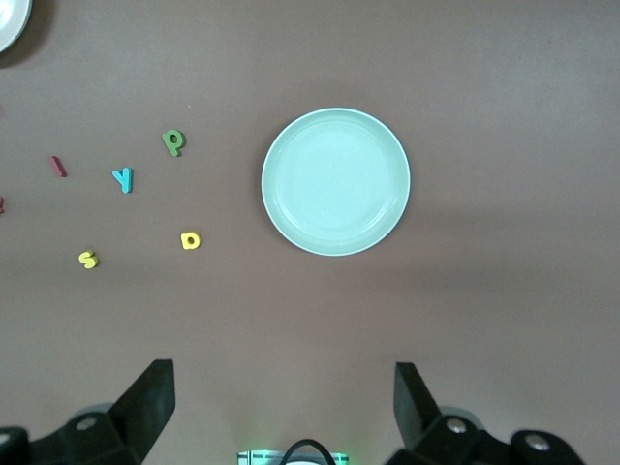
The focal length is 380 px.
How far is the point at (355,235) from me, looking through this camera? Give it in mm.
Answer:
535mm
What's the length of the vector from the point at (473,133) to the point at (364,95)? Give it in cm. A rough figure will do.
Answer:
16cm
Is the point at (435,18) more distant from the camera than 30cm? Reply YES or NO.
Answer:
YES
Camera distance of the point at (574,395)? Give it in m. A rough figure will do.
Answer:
0.63m
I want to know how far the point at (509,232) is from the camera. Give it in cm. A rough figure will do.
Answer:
55cm
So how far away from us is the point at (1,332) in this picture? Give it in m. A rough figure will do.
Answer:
0.59m
